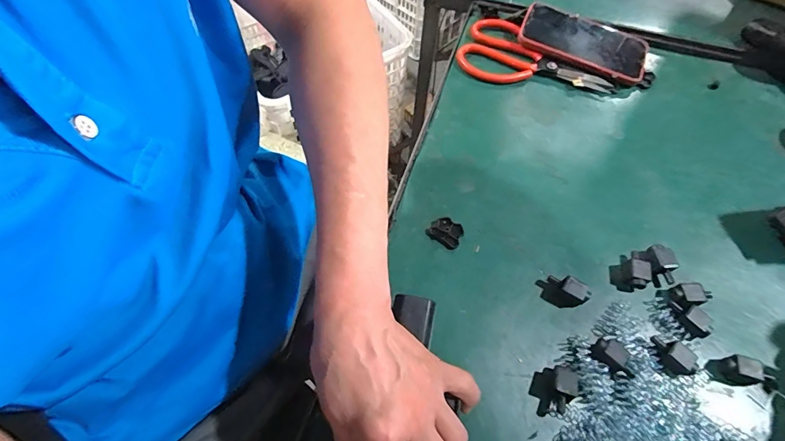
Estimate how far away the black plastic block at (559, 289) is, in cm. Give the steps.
Endpoints: (540, 293), (590, 293)
True size: about 4.5 cm
Apparent size = 590 - 540 = 50 px
Focal length: about 390 px
Depth = focal length * true size / apparent size = 390 * 4.5 / 50 = 35.1 cm
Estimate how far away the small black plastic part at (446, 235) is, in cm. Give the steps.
Endpoints: (430, 223), (459, 241)
True size: about 3.4 cm
Apparent size = sqrt((459 - 430)^2 + (241 - 223)^2) = 34 px
Depth = focal length * true size / apparent size = 390 * 3.4 / 34 = 39.0 cm
